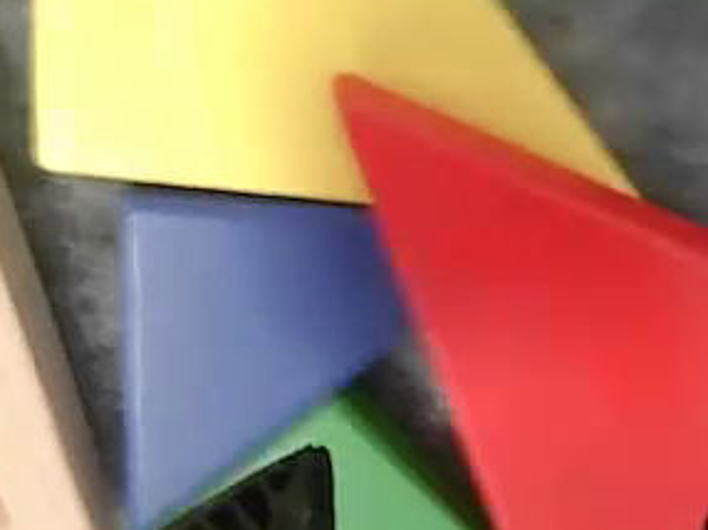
> How far does point (518, 377) lie from the point of view of this shot? Report lengths in centimetres.
12.9
> what is distance of point (253, 340) to the camera
Report lengths in centimetres.
14.0
> What's the z-distance of point (597, 214) from the camera? Report lengths in centimetres.
12.1
> For this image, determine the depth of point (414, 167). Report lengths in centimetres.
12.0
> So is point (600, 92) further from the camera than 25 centimetres, would you say? Reply YES or NO.
NO
> Give the depth of point (545, 68) relative to the camera. Report lengths in centimetres.
12.7
> the depth at point (647, 291)? Report lengths in centimetres.
12.5
